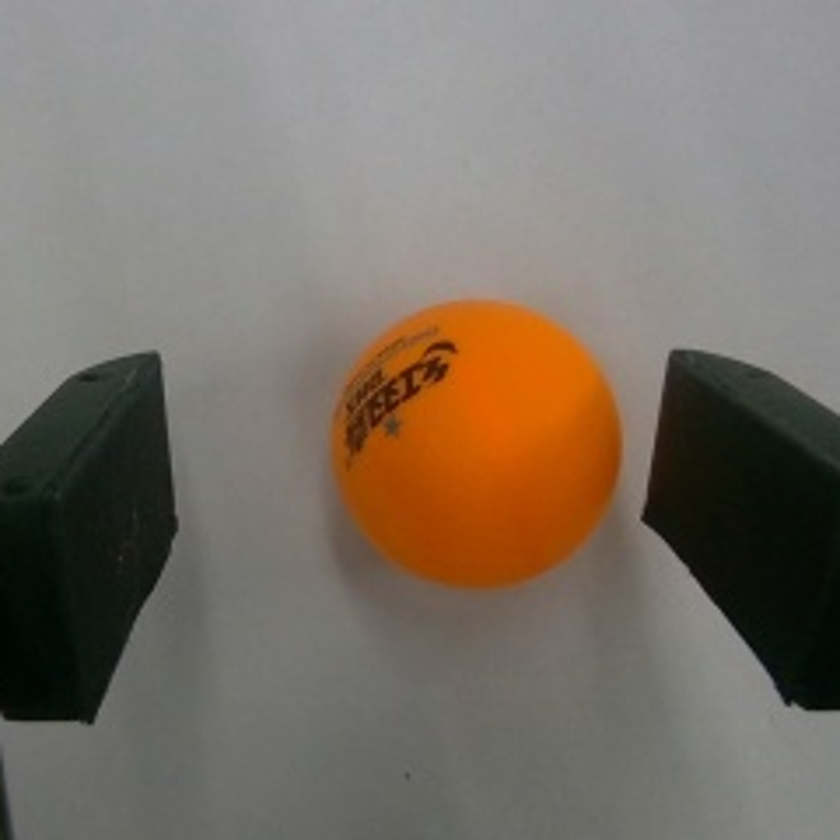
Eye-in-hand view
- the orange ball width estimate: 4cm
